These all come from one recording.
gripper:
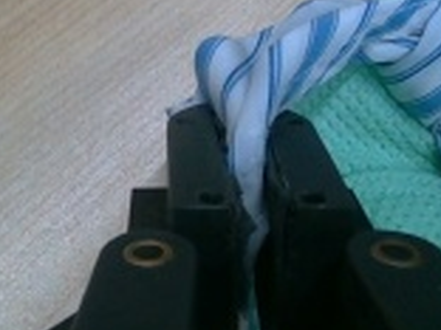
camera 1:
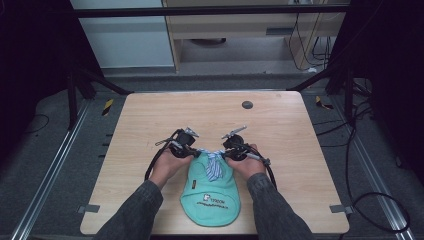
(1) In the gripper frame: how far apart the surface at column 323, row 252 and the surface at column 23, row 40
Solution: About 0.090 m.
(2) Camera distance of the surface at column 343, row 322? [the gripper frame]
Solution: About 0.077 m.
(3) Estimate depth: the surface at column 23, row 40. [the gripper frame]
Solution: About 0.135 m.
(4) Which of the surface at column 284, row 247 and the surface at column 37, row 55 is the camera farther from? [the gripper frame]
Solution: The surface at column 37, row 55.
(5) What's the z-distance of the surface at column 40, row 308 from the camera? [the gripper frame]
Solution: About 0.124 m.
